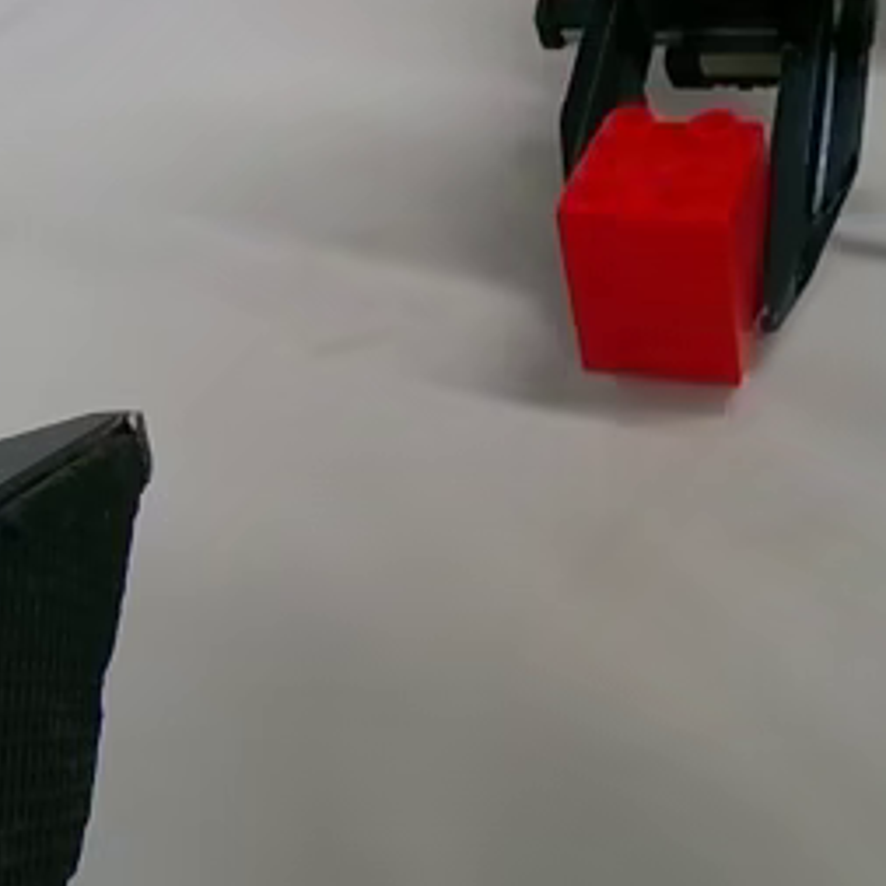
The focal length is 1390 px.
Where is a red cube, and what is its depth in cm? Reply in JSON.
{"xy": [667, 243], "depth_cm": 24.2}
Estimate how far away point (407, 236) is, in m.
0.32
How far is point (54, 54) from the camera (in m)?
0.43
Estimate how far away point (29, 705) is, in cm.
7.8
